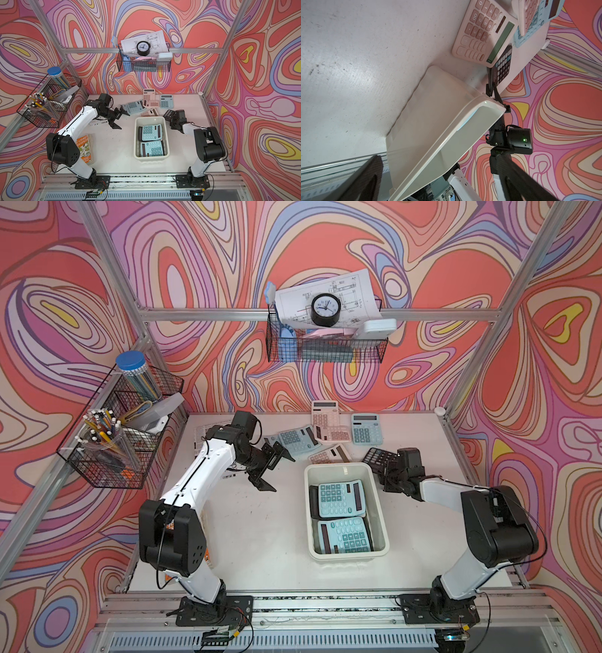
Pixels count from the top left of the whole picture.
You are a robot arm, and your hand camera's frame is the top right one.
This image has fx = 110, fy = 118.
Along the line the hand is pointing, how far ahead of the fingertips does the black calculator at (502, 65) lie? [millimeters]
About 358 millimeters

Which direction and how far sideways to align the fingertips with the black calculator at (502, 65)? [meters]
0.210 meters to the right

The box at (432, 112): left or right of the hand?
Left

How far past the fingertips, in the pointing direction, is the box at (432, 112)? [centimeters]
About 10.6 centimeters

